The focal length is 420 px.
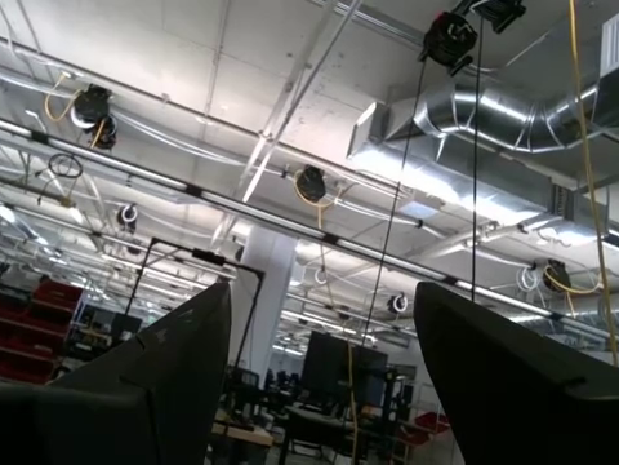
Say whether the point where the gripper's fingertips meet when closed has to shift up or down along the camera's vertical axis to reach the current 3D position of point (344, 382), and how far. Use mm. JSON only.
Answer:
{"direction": "down", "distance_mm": 924}

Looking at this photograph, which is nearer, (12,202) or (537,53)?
(537,53)

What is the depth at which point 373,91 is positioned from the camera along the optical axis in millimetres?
2454

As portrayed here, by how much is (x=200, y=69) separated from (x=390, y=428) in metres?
2.511

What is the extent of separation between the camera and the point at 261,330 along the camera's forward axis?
10.875 ft

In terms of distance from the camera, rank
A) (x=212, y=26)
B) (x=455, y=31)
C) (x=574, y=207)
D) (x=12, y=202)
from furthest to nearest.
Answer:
(x=12, y=202) → (x=574, y=207) → (x=212, y=26) → (x=455, y=31)

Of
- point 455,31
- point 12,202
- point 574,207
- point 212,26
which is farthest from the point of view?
point 12,202

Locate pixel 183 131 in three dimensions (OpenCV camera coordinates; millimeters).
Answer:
(-1007, -807, 3279)

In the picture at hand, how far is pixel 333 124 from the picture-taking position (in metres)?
2.835

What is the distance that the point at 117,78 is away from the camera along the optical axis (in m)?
2.813

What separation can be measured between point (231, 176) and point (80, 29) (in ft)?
5.466

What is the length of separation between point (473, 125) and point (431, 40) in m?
0.472

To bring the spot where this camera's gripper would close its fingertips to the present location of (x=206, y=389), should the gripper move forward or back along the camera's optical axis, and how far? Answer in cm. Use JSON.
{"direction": "back", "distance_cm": 2.7}

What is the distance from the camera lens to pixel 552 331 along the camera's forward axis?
471.2 cm

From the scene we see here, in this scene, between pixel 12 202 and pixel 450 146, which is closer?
pixel 450 146

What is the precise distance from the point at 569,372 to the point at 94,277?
5.545 metres

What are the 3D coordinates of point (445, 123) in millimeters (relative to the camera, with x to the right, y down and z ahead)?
(675, -544, 2132)

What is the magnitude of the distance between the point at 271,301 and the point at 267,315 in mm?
122

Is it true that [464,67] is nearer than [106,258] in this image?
Yes

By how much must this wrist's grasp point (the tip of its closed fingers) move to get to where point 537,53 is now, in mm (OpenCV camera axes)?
(1037, -840, 1867)

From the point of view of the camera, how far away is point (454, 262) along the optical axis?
4209mm

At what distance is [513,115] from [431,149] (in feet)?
1.453

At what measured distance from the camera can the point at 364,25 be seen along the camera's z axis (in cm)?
205.7

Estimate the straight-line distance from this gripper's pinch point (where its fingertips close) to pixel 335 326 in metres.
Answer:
5.122

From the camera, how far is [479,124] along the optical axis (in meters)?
2.112

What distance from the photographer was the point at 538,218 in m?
2.715

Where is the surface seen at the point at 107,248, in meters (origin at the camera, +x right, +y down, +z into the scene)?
(-2.459, 0.197, 4.919)
